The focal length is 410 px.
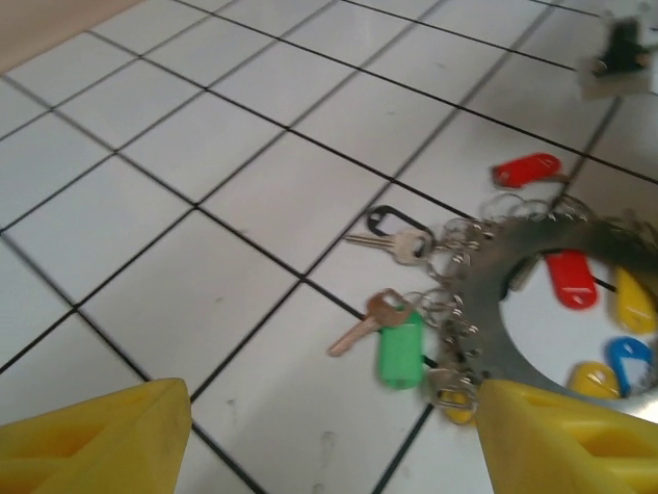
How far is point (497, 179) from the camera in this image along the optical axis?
0.287 m

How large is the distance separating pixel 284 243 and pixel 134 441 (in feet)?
0.660

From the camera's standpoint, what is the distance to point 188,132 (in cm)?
33.8

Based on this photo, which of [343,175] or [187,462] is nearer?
[187,462]

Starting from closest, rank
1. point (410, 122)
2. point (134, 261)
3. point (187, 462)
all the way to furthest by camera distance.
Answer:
point (187, 462)
point (134, 261)
point (410, 122)

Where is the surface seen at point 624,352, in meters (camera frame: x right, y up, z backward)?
(0.153, -0.054, -0.211)

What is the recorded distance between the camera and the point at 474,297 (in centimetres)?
22.9

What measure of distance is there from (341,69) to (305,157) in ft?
0.389

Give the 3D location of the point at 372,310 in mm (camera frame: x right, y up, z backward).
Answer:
(25, -36, -235)

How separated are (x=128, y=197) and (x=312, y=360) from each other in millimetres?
188

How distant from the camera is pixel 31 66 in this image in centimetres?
41.5

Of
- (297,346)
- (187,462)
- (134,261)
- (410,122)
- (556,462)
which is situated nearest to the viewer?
(556,462)

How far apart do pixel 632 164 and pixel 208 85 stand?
34.8cm

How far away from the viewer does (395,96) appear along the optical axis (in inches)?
13.72

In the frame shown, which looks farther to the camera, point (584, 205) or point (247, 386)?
point (584, 205)

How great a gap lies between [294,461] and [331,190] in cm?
17.3

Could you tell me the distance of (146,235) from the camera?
0.916 ft

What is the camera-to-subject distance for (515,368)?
0.205 m

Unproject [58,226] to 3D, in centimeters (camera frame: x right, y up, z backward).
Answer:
(-19.2, 1.5, -28.9)

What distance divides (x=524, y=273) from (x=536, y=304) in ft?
0.064

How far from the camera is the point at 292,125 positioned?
33.5 cm

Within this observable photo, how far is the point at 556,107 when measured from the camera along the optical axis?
32.8 cm

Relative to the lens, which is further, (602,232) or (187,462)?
(602,232)
